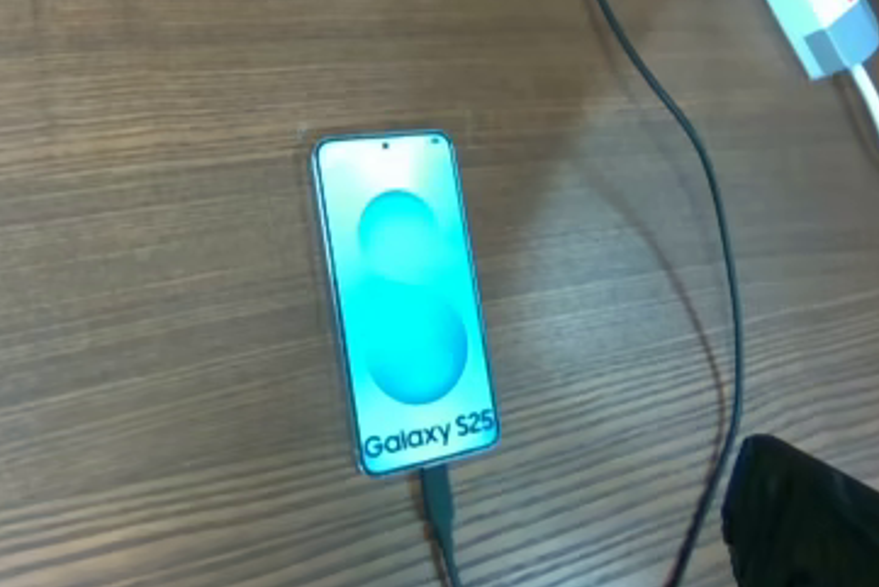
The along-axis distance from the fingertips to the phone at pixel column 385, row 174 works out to 25.2 centimetres.
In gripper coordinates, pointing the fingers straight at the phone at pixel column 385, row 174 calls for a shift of 1.7 centimetres to the right and 7.3 centimetres down.
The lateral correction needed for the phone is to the right.
